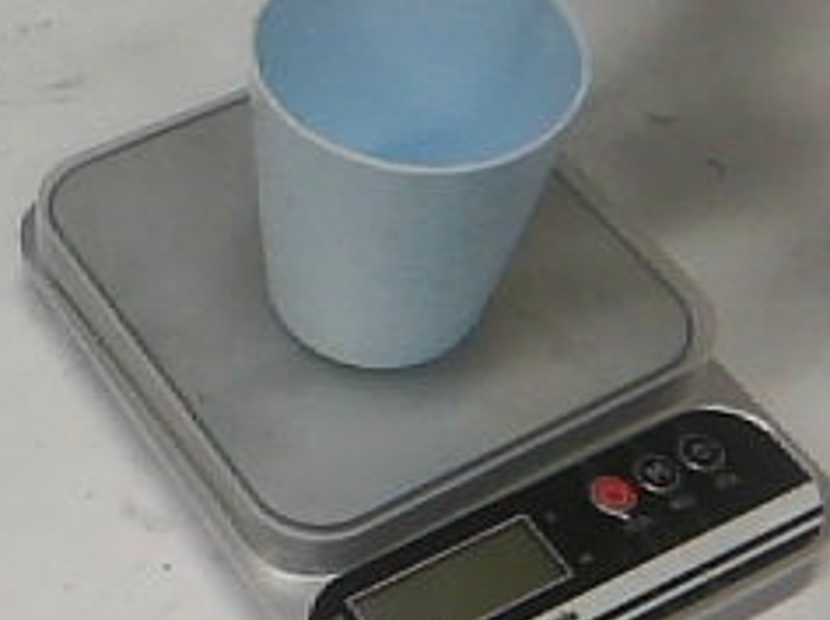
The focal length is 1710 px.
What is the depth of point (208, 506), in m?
0.436
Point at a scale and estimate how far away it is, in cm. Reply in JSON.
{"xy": [492, 534], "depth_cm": 42.8}
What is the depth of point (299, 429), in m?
0.429
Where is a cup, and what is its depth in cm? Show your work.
Location: (422, 71)
Endpoints: (257, 155), (551, 155)
Span in pixels = 551 - 257 = 294 px
Actual span: about 6.5 cm
Distance from the camera = focal length * actual span / span in pixels = 1710 * 6.5 / 294 = 37.8 cm
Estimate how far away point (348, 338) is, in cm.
42.6
